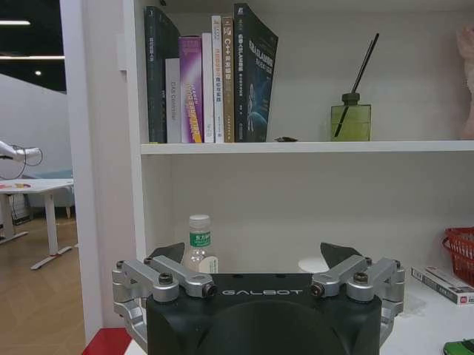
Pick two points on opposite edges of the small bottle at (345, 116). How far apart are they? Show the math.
Real size ≈ 8.8 cm
Edge pixels: (331, 116), (370, 116)
Size in the image = 370 − 331 = 39 px
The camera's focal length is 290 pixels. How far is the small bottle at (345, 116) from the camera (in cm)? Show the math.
Distance = focal length × real size ÷ size in the image = 290 × 8.8 ÷ 39 = 65.4 cm
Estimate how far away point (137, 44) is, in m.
0.508
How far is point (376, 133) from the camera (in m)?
0.760
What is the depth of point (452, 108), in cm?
75.1
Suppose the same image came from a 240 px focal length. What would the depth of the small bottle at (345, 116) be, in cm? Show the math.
Distance = focal length × real size ÷ size in the image = 240 × 8.8 ÷ 39 = 54.2 cm
